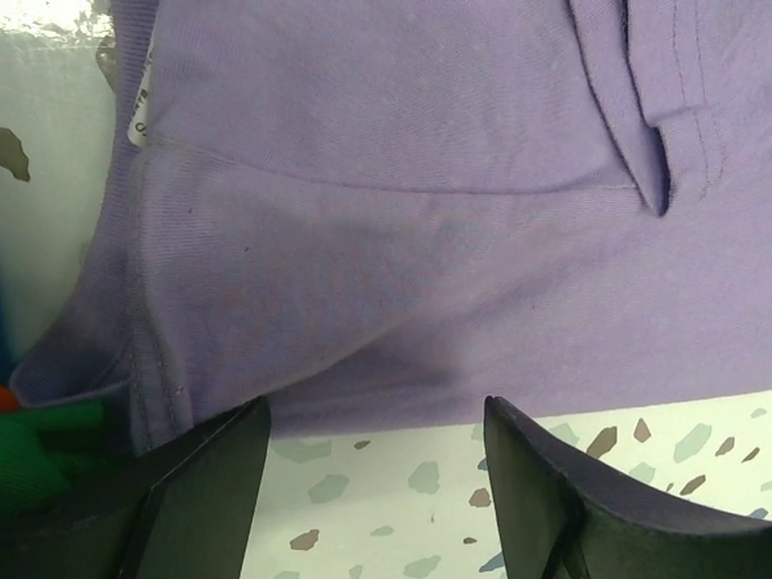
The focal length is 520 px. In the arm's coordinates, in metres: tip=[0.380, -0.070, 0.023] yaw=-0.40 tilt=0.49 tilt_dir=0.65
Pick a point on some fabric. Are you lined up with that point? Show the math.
Fabric: pixel (395, 212)
Where the gripper would land: (364, 384)
Error right in the picture: about 0.009 m
Error up in the picture: about 0.054 m
Picture right, in the arm's axes = (cos(yaw), sin(yaw)) = (cos(-0.40), sin(-0.40)) = (0.921, -0.389)
Picture up, in the arm's axes = (-sin(yaw), cos(yaw)) = (0.389, 0.921)
Move = error right * picture right + error up * picture up = 0.009 * (0.921, -0.389) + 0.054 * (0.389, 0.921) = (0.029, 0.046) m
Goal = tip + move = (0.380, -0.070) + (0.029, 0.046) = (0.409, -0.024) m
Length of the move = sqrt(0.029^2 + 0.046^2) = 0.054 m
Lined up (within 0.02 m)? 0.054 >= 0.02, so no
